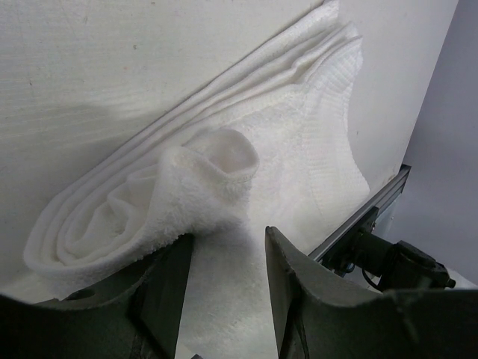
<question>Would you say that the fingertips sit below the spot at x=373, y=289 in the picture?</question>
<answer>no</answer>
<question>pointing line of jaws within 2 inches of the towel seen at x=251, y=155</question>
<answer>yes</answer>
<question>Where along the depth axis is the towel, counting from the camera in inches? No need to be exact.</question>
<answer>6</answer>
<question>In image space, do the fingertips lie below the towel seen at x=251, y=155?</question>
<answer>yes</answer>
